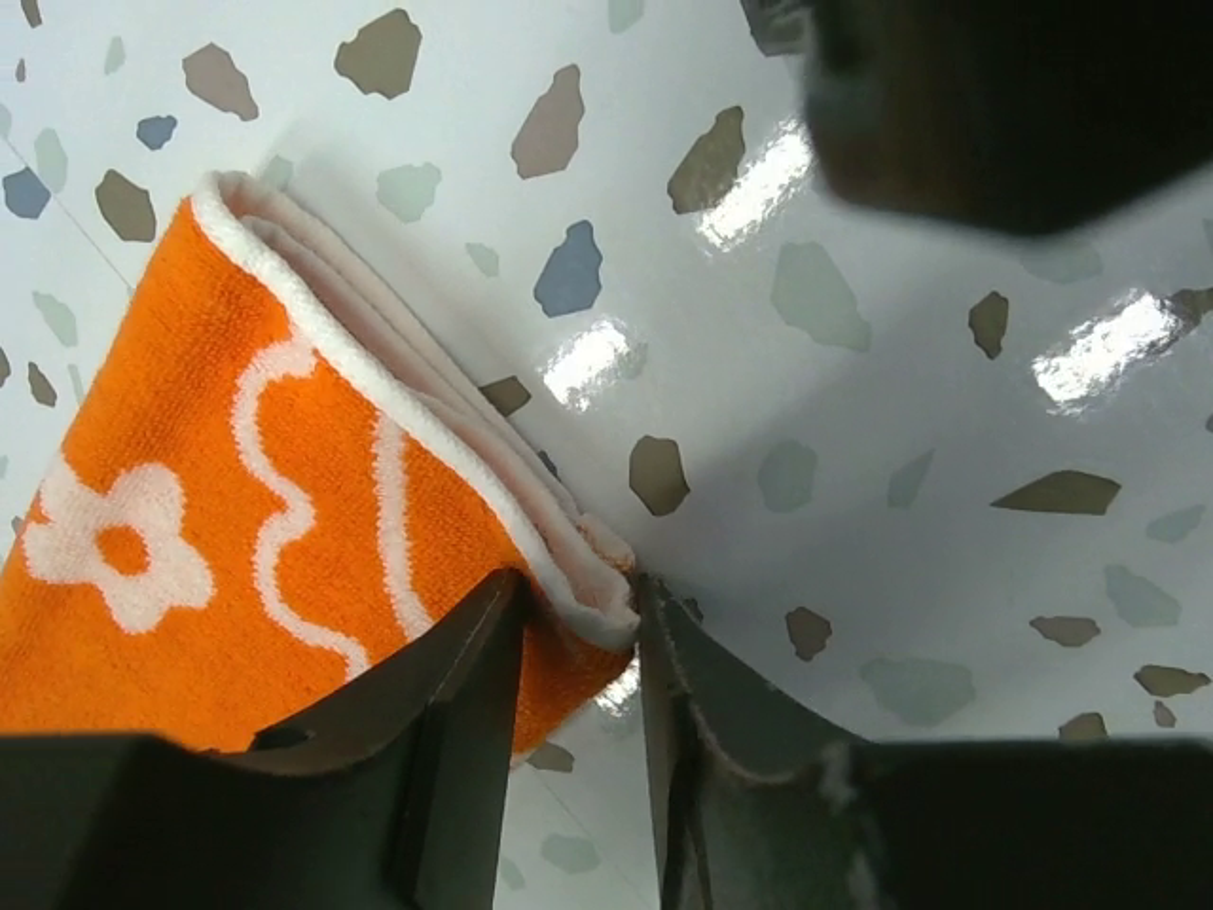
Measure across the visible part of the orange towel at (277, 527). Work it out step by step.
Physical span ≈ 12.6 cm
Opposite edges: (72, 428), (600, 685)
Span in pixels = √((600 − 72)² + (685 − 428)²) = 587 px
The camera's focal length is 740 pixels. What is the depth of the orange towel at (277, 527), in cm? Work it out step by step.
Depth = focal length × physical span / span in pixels = 740 × 12.6 / 587 = 15.9 cm
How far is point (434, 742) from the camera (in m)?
0.073
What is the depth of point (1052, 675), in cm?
13.1
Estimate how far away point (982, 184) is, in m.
0.115
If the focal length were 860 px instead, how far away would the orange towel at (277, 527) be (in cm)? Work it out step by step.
Depth = focal length × physical span / span in pixels = 860 × 12.6 / 587 = 18.5 cm
